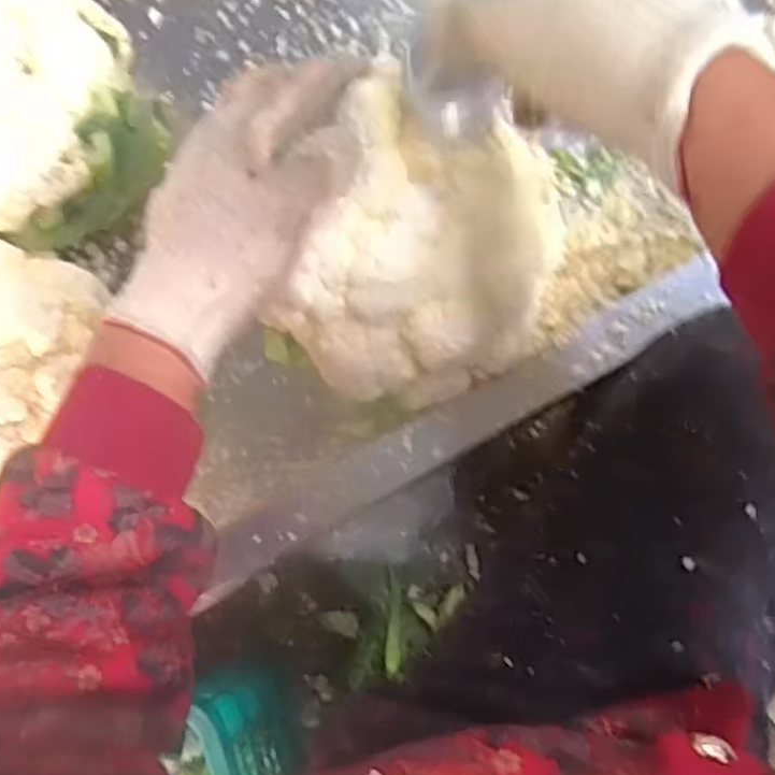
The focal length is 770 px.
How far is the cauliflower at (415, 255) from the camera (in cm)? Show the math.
Endpoints: (501, 117), (397, 396)
Real size ≈ 15.7 cm
Apparent size = √((501 − 397)² + (396 − 117)²) = 298 px
Distance = focal length × real size ÷ apparent size = 770 × 15.7 ÷ 298 = 40.6 cm
